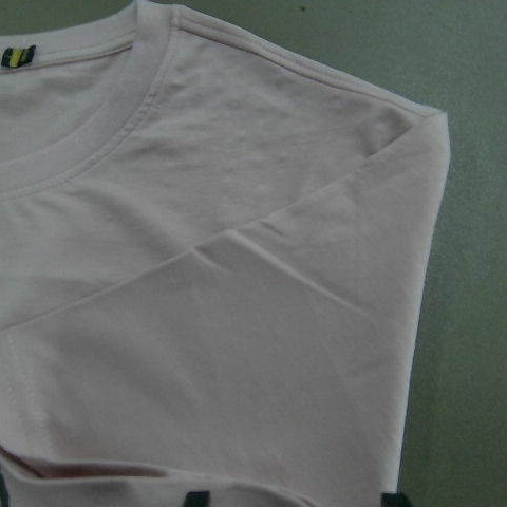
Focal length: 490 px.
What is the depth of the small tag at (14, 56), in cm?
24.5
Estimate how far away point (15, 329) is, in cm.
19.7
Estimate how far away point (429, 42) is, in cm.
22.6
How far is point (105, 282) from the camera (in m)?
0.201
